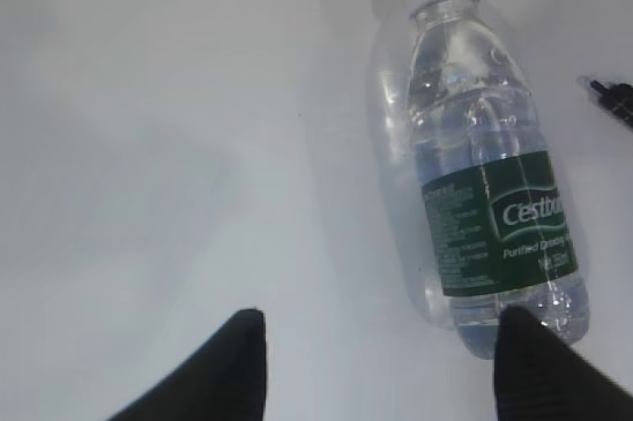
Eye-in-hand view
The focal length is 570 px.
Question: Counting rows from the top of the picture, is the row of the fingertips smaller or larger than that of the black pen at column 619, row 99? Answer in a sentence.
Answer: The row number is larger for the fingertips.

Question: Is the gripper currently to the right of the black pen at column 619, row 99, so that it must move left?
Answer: no

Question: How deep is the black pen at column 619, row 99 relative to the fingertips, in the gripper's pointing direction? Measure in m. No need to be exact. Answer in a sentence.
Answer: The black pen at column 619, row 99 lies ahead of the gripper tips, along the gripper axis, by 0.19 meters.

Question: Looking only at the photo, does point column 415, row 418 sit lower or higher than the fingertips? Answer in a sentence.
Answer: In the photo, point column 415, row 418 appears lower than the fingertips.

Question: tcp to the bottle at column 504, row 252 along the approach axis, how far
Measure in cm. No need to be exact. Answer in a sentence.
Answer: The gripper's remaining advance to be level with the bottle at column 504, row 252 is 11 centimeters.

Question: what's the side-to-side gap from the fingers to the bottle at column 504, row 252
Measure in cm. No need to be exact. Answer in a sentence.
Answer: Compared with the fingertips, the bottle at column 504, row 252 sits off to the side by 5 centimeters right.

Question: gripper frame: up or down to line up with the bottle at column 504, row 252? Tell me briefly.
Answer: The gripper should go down.

